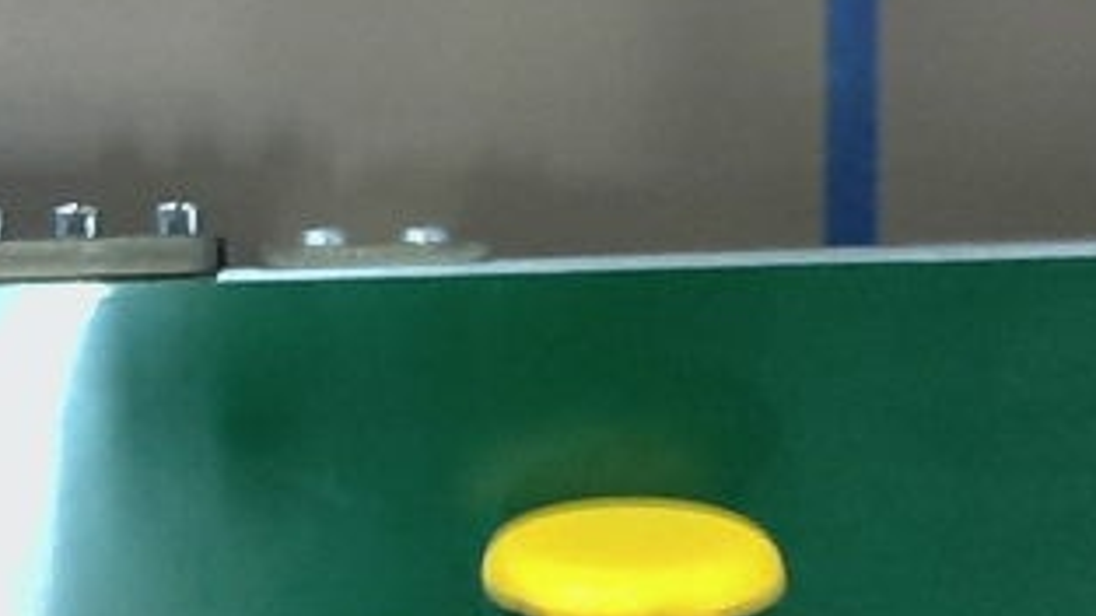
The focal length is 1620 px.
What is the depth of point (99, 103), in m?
0.301
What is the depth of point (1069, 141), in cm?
30.4
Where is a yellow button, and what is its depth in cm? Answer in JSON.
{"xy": [625, 568], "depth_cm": 22.4}
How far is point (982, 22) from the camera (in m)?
0.303
